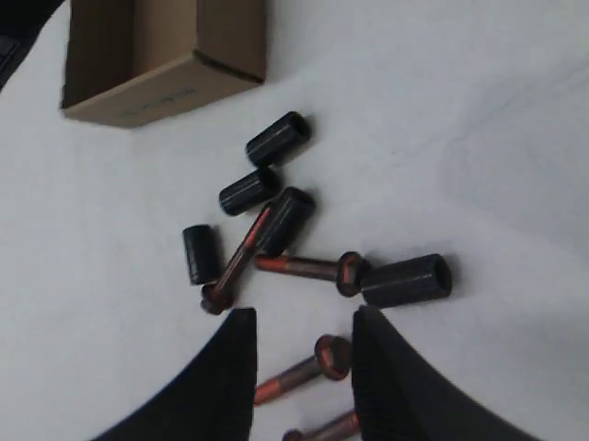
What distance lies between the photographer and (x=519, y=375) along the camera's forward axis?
162 millimetres

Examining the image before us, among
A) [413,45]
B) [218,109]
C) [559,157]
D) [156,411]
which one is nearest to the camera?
[156,411]

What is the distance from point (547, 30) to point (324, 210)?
0.378 feet

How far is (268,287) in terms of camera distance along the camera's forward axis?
0.240 metres

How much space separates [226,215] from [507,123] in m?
0.156

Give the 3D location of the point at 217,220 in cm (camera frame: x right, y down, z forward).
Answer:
(-4.8, 1.2, 26.8)

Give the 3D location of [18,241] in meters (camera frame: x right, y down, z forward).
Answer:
(-0.274, 0.040, 0.449)

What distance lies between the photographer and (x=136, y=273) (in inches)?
12.52

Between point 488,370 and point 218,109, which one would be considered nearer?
point 488,370

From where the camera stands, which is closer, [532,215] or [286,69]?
[532,215]

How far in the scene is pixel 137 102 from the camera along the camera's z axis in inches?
10.67

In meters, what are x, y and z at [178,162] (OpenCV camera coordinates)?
(-0.078, -0.025, 0.295)

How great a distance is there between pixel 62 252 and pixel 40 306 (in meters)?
0.065

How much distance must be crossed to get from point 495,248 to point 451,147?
1.68 inches

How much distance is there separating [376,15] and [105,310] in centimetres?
27.9

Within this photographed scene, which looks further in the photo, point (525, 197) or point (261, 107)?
point (261, 107)

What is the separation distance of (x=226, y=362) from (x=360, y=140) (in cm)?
14.0

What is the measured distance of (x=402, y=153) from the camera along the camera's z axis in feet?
0.640

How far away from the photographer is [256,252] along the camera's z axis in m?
0.239

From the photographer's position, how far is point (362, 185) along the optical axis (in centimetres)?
20.7

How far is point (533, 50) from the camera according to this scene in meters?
0.166

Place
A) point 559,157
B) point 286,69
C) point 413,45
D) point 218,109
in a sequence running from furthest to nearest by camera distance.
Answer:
point 218,109 → point 286,69 → point 413,45 → point 559,157

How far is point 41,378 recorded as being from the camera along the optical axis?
0.404 m
